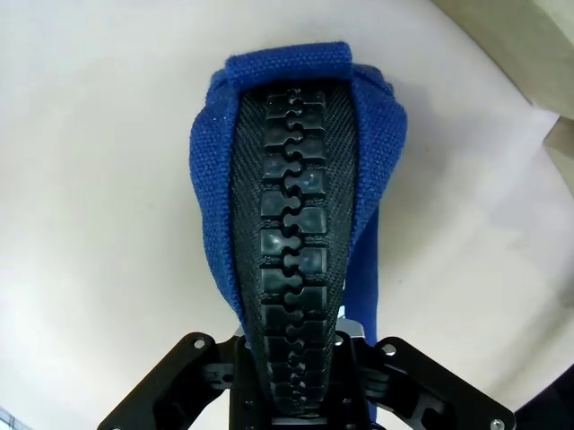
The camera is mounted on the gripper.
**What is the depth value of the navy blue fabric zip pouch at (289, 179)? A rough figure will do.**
6 cm.

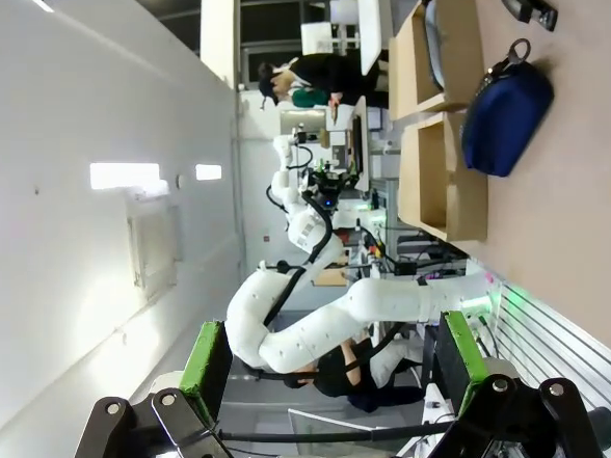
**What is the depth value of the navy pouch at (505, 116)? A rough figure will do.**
47 cm.

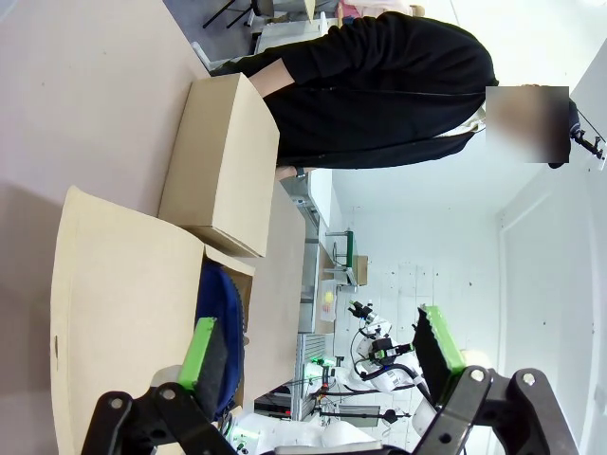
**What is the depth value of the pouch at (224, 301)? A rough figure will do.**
43 cm.

